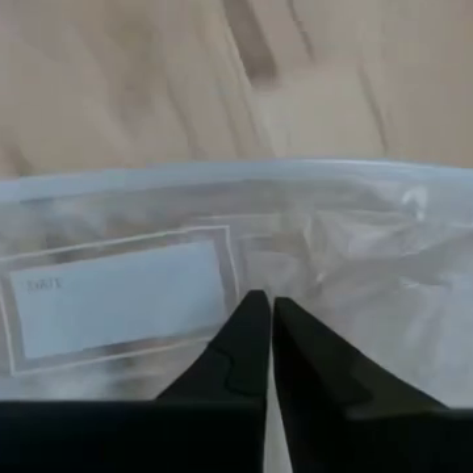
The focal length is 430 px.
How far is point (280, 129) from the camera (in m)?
0.12
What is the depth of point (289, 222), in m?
0.13
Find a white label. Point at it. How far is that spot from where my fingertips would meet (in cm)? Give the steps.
Where the fingertips would meet: at (274, 310), depth: about 10.9 cm
White label: at (143, 294), depth: about 12.2 cm
Forward = object depth - fingertip depth = 12.2 - 10.9 = 1.3 cm
Right of the fingertips: about -3.6 cm
Down from the fingertips: about -0.2 cm
Straight-line distance = sqrt(forward^2 + right^2 + down^2) = sqrt(1.3^2 + (-3.6)^2 + (-0.2)^2) = 3.8 cm
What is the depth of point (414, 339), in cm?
13.3
